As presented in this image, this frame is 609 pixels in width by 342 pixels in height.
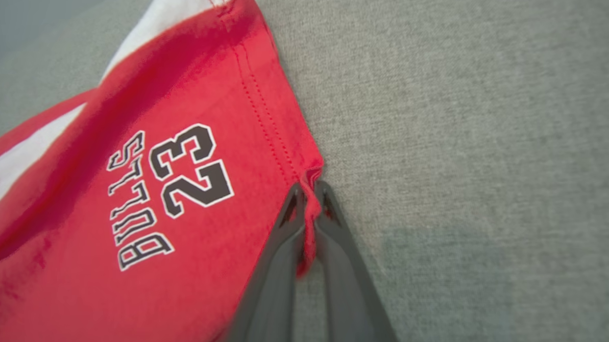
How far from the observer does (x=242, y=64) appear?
114 millimetres

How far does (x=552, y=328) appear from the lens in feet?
0.24

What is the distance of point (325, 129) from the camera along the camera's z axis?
4.30 inches

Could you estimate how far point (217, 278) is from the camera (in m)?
0.09

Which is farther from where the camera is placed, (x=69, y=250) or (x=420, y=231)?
(x=69, y=250)

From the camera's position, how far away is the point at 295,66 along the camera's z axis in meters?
0.12

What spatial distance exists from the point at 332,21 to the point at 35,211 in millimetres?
176

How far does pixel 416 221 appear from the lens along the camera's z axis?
9.1 centimetres

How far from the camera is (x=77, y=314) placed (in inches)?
4.10

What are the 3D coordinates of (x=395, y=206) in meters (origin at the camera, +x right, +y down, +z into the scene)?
(0.034, 0.013, 0.094)

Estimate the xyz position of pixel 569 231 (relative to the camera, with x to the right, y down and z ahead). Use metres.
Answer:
(0.085, 0.019, 0.078)

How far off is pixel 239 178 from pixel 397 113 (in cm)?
6.9

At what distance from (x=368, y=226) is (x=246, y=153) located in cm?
5.6

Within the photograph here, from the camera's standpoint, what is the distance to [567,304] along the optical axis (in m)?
0.07

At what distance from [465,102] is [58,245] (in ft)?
0.65

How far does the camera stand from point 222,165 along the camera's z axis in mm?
102

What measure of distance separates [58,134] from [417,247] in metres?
0.17

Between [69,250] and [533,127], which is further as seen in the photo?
[69,250]

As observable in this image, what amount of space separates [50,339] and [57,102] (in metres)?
0.17

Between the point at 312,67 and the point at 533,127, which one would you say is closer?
the point at 533,127

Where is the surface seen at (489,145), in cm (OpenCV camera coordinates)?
(6.7, -0.9, 9.0)
